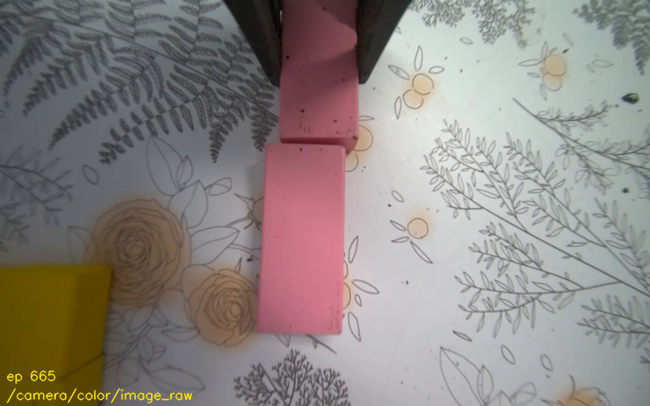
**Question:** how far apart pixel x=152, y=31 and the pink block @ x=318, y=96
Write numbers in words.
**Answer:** eight centimetres

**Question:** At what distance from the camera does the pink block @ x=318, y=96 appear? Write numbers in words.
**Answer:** eight centimetres

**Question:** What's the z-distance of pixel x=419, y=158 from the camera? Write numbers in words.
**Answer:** ten centimetres

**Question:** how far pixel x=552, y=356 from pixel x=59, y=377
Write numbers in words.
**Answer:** eighteen centimetres

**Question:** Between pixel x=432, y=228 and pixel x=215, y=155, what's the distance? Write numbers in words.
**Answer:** ten centimetres

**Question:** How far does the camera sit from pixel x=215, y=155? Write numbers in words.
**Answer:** ten centimetres

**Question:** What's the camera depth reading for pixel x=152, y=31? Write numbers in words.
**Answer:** ten centimetres

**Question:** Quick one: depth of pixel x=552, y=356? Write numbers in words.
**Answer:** nine centimetres

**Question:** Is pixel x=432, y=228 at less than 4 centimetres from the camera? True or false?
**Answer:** false

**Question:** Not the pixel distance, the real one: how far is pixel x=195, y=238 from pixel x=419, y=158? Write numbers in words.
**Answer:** ten centimetres

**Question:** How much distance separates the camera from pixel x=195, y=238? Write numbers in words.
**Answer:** nine centimetres

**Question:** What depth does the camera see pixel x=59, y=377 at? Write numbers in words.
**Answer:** eight centimetres

